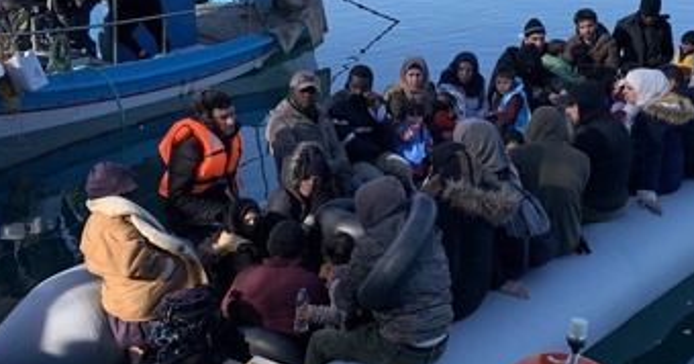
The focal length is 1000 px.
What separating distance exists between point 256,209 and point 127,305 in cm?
100

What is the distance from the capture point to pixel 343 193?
7158 mm

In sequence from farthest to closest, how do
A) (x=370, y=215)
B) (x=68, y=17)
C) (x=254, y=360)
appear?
1. (x=68, y=17)
2. (x=254, y=360)
3. (x=370, y=215)

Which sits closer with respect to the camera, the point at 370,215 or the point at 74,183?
the point at 370,215

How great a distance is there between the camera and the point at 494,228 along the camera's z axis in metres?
5.55

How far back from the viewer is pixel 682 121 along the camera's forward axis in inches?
286

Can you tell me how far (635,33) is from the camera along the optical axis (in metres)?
10.2

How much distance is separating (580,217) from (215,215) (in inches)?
99.3

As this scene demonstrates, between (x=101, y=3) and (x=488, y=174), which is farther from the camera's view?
(x=101, y=3)

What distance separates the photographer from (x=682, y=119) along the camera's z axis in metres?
7.28

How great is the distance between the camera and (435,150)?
5.45m

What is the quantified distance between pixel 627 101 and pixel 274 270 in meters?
3.22

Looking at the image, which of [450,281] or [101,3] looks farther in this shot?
[101,3]

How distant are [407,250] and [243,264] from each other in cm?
196

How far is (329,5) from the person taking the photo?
854 inches

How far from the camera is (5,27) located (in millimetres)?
12618

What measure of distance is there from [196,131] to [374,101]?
1570mm

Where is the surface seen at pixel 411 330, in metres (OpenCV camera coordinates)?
(0.32, 0.74, 5.01)

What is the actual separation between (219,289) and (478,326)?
5.75 ft

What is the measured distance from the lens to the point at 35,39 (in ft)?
41.7

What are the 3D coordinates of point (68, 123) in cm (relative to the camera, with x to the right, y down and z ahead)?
(-328, -69, 1236)

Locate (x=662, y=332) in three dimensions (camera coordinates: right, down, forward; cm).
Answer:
(224, 107, 695)

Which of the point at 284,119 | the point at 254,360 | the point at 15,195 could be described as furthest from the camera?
the point at 15,195
